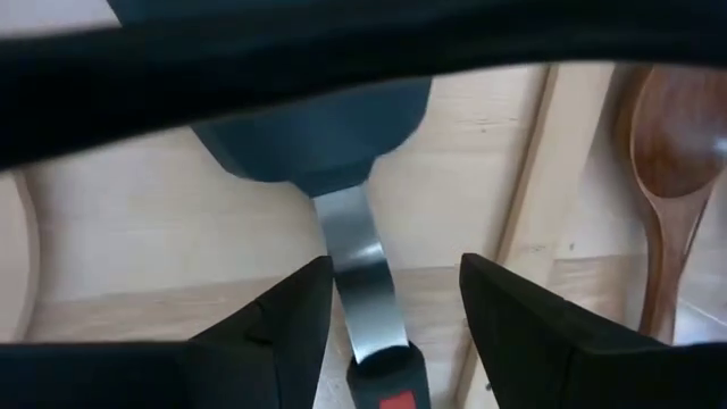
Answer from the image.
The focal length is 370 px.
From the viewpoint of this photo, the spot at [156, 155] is 0.101 m away.
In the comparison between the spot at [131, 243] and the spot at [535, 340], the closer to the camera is the spot at [535, 340].
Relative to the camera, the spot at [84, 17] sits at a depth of 0.087 m.
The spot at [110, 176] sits 0.100 m from the camera.
